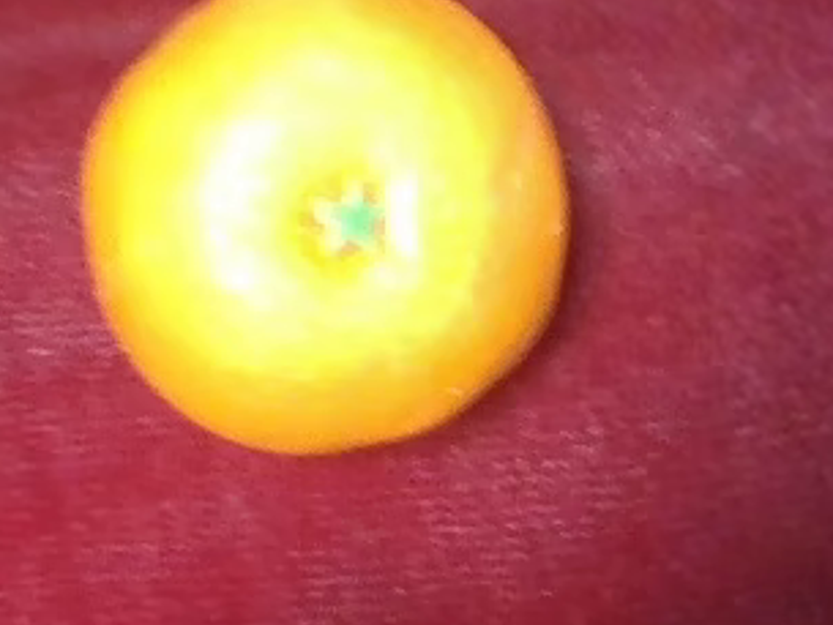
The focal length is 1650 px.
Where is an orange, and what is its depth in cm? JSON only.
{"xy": [329, 192], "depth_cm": 23.5}
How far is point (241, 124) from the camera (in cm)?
23.5
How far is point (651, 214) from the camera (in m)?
0.295
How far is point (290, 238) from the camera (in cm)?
23.6
